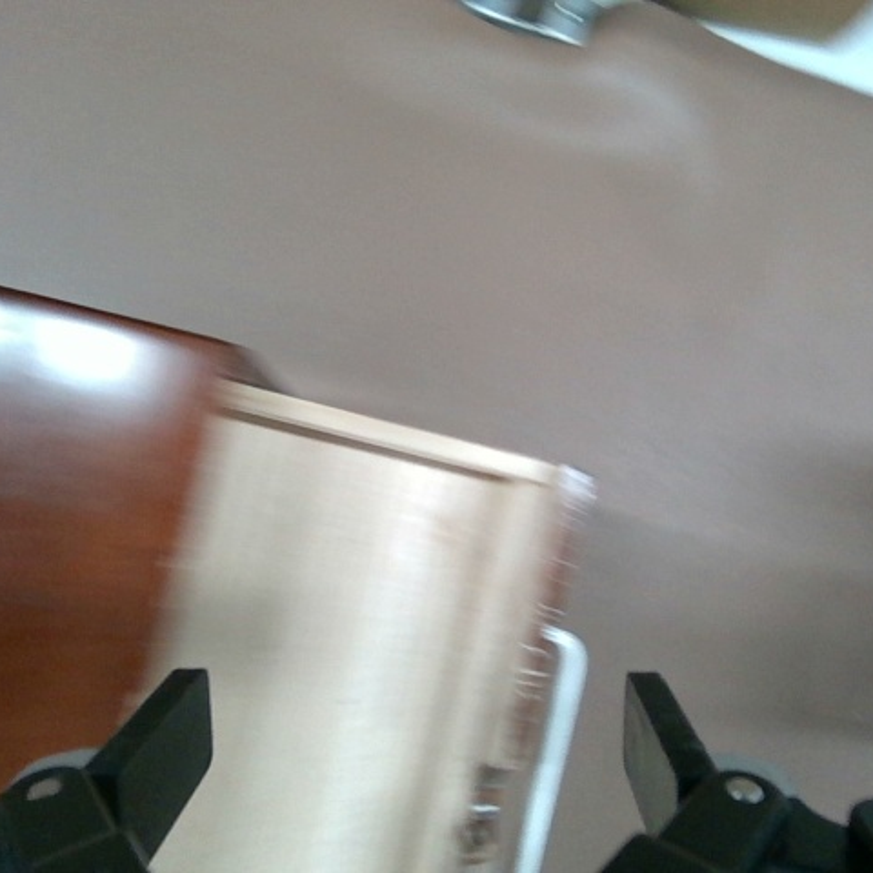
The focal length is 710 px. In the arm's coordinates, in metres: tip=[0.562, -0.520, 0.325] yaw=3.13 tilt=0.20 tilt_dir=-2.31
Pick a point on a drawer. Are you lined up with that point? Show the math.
Drawer: pixel (368, 635)
Going straight down, the gripper lands at: (391, 590)
Gap right in the image ≈ -0.013 m
Gap up in the image ≈ -0.023 m
Image right, in the arm's axes = (cos(yaw), sin(yaw)) = (cos(3.13), sin(3.13)) = (-1.000, 0.012)
Image up, in the arm's axes = (-sin(yaw), cos(yaw)) = (-0.012, -1.000)
Move = gap right × image right + gap up × image up = -0.013 × (-1.000, 0.012) + (-0.023) × (-0.012, -1.000) = (0.013, 0.023) m
New position = tip + move = (0.562, -0.520) + (0.013, 0.023) = (0.575, -0.497) m
Length of the move = √(0.013² + 0.023²) = 0.026 m
Lined up (within 0.02 m)? 0.026 ≥ 0.02, so no
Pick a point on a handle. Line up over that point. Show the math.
Handle: pixel (564, 728)
Going straight down, the gripper lands at: (391, 590)
Gap right in the image ≈ 0.125 m
Gap up in the image ≈ -0.122 m
Image right, in the arm's axes = (cos(yaw), sin(yaw)) = (cos(3.13), sin(3.13)) = (-1.000, 0.012)
Image up, in the arm's axes = (-sin(yaw), cos(yaw)) = (-0.012, -1.000)
Move = gap right × image right + gap up × image up = 0.125 × (-1.000, 0.012) + (-0.122) × (-0.012, -1.000) = (-0.124, 0.123) m
New position = tip + move = (0.562, -0.520) + (-0.124, 0.123) = (0.438, -0.397) m
Length of the move = √((-0.124)² + 0.123²) = 0.175 m
Lined up before the move (within 0.02 m)? 0.175 ≥ 0.02, so no
